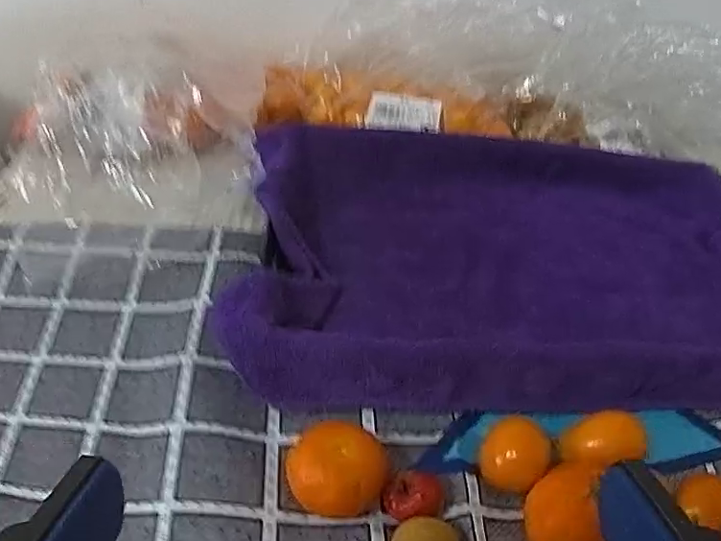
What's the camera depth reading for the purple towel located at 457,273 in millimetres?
336 mm
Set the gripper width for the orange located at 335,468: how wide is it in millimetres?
39 mm
